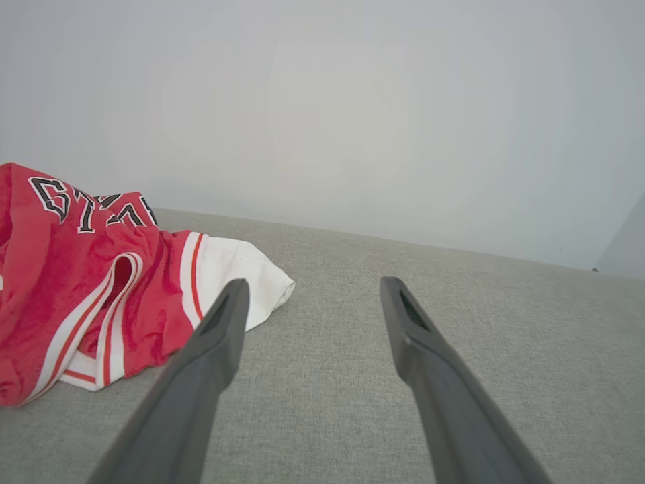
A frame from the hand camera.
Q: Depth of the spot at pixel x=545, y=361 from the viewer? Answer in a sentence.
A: The camera is 26.5 centimeters from the spot at pixel x=545, y=361.
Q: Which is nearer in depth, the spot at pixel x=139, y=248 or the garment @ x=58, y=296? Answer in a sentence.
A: The garment @ x=58, y=296 is nearer the lens.
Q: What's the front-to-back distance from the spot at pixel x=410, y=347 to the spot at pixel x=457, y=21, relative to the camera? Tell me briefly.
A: Looks like 37.6 centimeters.
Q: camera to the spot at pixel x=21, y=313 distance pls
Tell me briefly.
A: Somewhere near 19.3 centimeters.
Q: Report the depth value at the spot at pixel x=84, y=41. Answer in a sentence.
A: The spot at pixel x=84, y=41 sits about 43.7 centimeters away.
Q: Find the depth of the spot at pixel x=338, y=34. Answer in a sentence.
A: It's roughly 45.1 centimeters from the lens.
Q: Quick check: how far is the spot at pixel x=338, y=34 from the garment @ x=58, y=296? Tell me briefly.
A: About 45.2 centimeters, straight-line.
